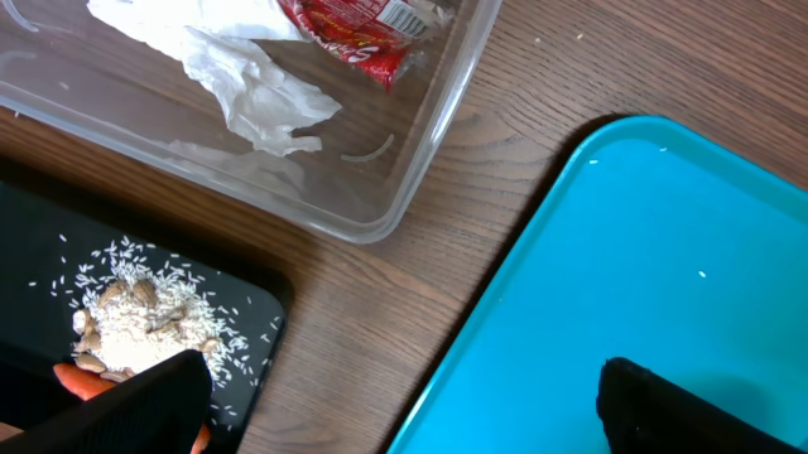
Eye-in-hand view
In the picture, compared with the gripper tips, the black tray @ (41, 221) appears higher.
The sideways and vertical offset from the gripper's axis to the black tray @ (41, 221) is 267 millimetres to the left and 55 millimetres down.
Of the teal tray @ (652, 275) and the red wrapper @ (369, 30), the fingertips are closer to the red wrapper.
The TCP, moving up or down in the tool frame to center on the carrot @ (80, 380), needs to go 177 millimetres down.
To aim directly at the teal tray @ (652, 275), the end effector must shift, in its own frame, down.
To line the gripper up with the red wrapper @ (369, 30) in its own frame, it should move 20 millimetres to the left and 70 millimetres up.
